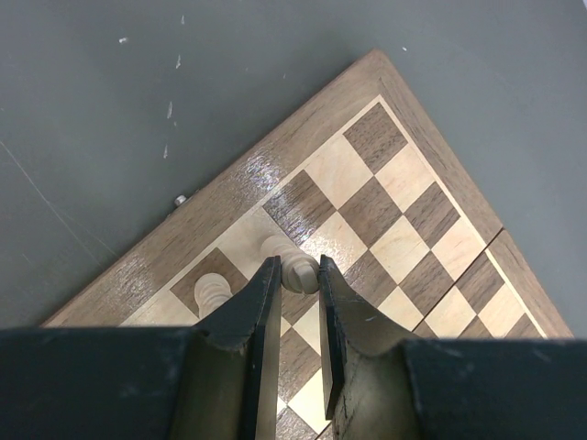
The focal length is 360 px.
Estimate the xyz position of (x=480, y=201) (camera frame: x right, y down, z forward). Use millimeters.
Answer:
(118, -13, 231)

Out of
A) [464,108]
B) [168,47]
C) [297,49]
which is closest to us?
[168,47]

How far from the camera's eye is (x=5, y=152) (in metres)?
0.173

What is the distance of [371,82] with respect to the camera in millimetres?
205

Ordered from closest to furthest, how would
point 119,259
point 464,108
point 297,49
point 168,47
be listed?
1. point 119,259
2. point 168,47
3. point 297,49
4. point 464,108

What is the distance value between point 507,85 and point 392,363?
299 mm

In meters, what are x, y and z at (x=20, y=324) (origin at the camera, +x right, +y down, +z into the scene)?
(-0.139, 0.052, 0.177)

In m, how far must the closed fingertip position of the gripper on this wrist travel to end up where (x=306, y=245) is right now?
0.047

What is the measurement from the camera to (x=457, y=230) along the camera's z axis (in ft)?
0.741

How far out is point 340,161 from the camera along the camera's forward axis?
200 mm

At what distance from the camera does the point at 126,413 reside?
0.099 feet

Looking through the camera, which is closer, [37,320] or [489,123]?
[37,320]

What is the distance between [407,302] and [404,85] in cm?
13.0

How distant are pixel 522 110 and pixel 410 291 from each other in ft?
0.571

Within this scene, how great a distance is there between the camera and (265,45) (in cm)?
21.0

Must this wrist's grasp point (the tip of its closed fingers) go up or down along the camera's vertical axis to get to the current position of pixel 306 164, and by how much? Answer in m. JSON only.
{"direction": "up", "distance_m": 0.049}

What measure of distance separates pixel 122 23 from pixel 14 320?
0.529ft

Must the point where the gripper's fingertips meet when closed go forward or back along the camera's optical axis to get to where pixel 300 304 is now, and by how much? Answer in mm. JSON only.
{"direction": "forward", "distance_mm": 46}

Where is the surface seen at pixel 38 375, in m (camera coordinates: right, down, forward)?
(-0.024, 0.014, 0.032)

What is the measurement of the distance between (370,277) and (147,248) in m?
0.121

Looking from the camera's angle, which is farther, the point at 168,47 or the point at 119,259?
the point at 168,47

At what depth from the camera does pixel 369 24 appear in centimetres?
23.0

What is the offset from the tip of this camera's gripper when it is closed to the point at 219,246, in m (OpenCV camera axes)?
(-0.041, -0.006, 0.032)

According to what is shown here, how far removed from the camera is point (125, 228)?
19.0 centimetres

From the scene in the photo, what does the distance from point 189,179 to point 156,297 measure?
6.6 centimetres

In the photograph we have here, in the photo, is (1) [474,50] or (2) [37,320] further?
(1) [474,50]

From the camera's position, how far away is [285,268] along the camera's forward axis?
143 mm
